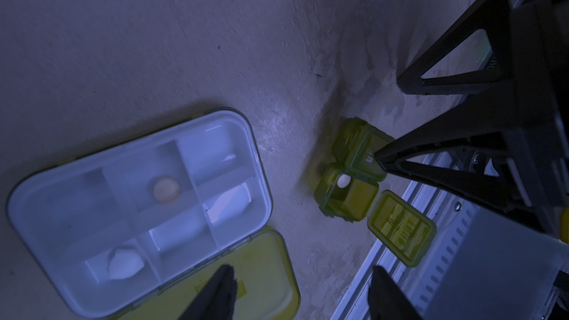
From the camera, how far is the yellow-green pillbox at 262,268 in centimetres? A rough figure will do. 16cm
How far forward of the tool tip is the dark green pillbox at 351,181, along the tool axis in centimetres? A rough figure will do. 7cm
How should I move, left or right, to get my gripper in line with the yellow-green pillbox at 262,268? Left
